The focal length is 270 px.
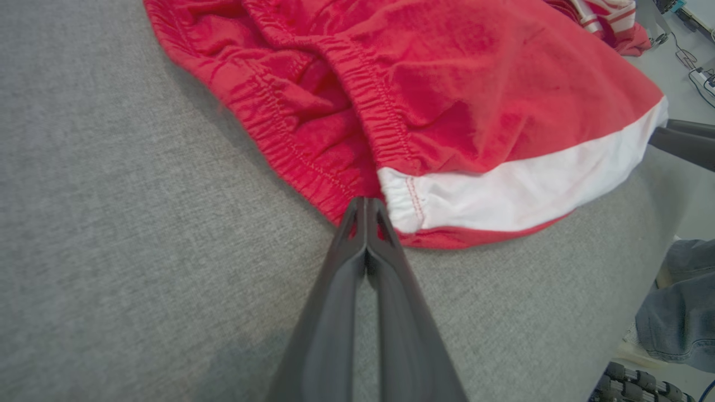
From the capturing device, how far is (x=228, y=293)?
0.086m

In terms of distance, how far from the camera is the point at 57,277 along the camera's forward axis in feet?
0.242

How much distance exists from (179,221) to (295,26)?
0.100 m

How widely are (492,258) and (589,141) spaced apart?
0.267 feet

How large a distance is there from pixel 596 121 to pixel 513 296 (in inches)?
3.94

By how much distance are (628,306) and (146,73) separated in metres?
0.285

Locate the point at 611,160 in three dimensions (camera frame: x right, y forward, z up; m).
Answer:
(0.133, 0.137, 0.017)

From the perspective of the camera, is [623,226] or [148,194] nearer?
[148,194]

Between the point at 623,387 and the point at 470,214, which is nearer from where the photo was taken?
the point at 470,214

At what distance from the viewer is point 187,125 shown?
104mm

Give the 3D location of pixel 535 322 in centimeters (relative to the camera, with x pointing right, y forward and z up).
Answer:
(8.3, 12.3, -6.1)

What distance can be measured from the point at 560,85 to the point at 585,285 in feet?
0.352

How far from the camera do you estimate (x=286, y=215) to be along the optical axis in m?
0.102

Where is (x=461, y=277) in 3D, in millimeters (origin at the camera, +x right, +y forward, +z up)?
(45, 116, -36)

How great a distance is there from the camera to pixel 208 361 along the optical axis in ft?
0.257

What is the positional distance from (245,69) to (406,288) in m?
0.093

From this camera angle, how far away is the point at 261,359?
83mm

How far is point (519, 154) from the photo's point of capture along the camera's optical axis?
0.132 m

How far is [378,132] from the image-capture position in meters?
0.106

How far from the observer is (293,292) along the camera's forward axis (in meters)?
0.092

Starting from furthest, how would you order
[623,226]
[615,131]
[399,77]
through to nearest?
[623,226]
[615,131]
[399,77]

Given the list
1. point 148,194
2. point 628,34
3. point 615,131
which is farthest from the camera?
point 628,34

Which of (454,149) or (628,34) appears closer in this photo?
(454,149)
